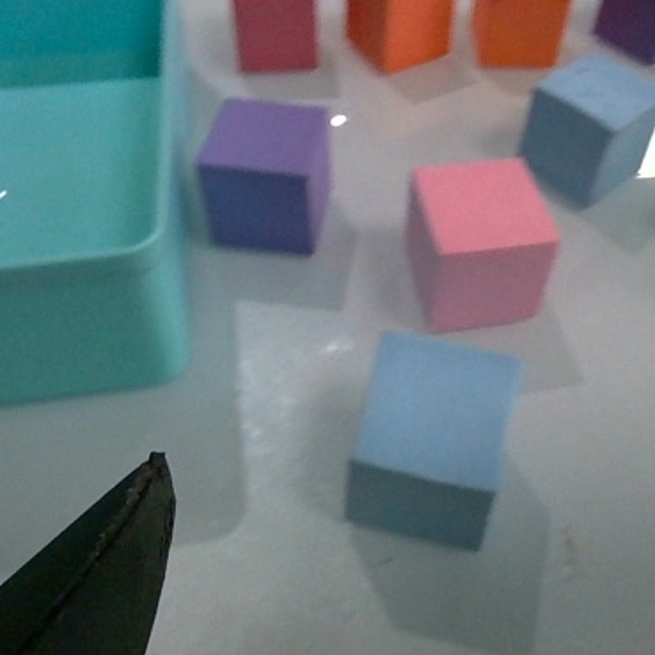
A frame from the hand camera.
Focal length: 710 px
Query: From the camera, how far is the mid-table block at pixel 593,126? Use a full sentence.
Result: The mid-table block at pixel 593,126 lies at roughly 39.5 cm from the camera.
Query: How wide should I open the fingers to get around the mid-table block at pixel 593,126? Use a full sentence.
Result: The breadth of the mid-table block at pixel 593,126 is about 7.9 cm.
